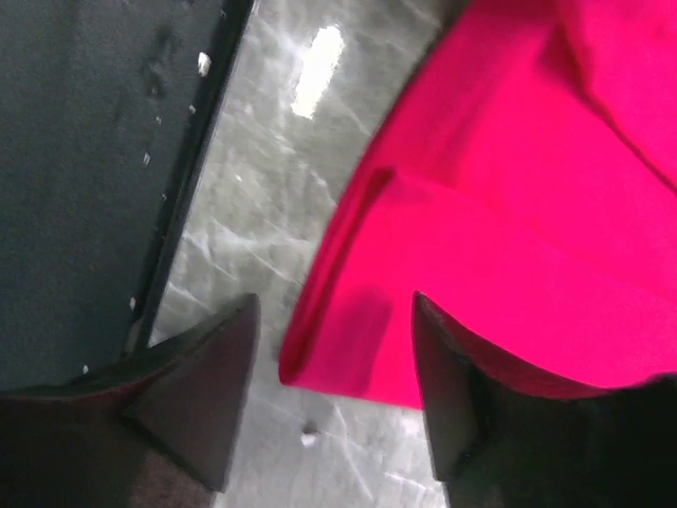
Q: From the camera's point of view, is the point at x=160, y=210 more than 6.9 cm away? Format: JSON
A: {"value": true}
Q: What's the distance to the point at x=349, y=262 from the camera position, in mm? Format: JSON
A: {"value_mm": 158}
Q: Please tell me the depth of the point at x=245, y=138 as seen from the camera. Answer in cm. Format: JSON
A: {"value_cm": 13.6}
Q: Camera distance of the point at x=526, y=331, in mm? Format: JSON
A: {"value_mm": 201}
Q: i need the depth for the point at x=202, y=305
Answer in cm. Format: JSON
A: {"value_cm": 14.6}
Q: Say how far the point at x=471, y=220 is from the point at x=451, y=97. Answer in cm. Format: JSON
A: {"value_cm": 4.9}
